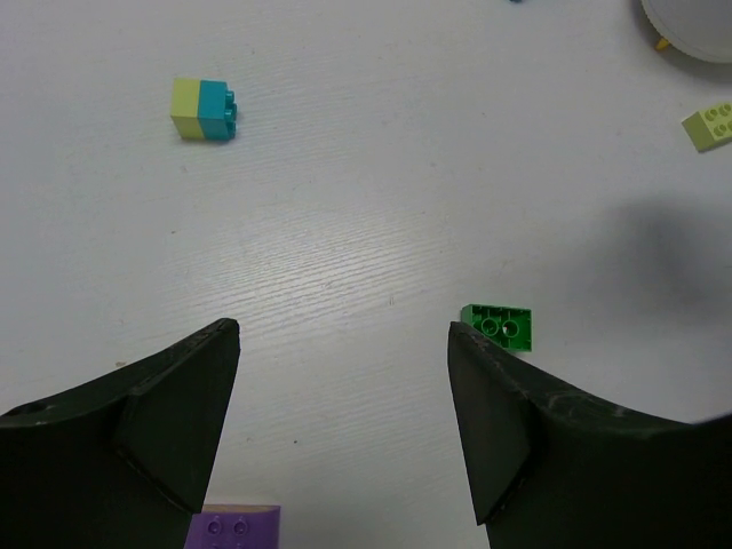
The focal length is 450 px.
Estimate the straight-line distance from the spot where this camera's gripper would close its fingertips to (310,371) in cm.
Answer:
18.8

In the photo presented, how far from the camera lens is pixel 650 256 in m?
0.382

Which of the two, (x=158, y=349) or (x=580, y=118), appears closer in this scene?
(x=158, y=349)

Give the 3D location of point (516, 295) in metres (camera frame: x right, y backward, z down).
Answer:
(0.127, -0.360, 0.013)

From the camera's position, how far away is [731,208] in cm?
40.2

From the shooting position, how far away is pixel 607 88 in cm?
41.6

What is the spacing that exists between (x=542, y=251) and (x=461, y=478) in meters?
0.191

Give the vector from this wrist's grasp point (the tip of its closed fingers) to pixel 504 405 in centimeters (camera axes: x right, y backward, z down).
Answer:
(3.5, 5.9, 0.9)

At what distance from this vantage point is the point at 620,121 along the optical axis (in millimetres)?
409

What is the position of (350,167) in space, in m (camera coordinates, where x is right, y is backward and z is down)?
(-0.006, -0.367, -0.091)

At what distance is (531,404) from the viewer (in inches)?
3.12

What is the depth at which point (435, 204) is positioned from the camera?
1.210 ft

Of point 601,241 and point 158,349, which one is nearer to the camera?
point 158,349

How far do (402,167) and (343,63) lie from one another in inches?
4.24

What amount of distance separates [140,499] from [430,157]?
34.3 centimetres

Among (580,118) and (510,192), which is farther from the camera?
(580,118)

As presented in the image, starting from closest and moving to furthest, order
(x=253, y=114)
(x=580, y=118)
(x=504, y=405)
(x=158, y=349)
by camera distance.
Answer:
(x=504, y=405) → (x=158, y=349) → (x=253, y=114) → (x=580, y=118)

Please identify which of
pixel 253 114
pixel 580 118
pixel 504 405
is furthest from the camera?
pixel 580 118

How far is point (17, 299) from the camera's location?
1.032 feet

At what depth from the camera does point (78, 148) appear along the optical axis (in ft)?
1.128

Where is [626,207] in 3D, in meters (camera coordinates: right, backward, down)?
(0.235, -0.390, -0.063)

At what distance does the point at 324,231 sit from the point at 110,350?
0.579 feet

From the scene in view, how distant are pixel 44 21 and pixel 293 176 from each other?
242mm

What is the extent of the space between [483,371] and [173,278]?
28.1cm

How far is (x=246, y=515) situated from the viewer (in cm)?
28.8

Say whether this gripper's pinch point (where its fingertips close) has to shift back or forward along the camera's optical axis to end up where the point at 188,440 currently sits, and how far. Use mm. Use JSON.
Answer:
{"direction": "back", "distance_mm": 42}

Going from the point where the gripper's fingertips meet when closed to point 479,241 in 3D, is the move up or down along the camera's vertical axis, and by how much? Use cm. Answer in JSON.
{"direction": "up", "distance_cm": 4.7}
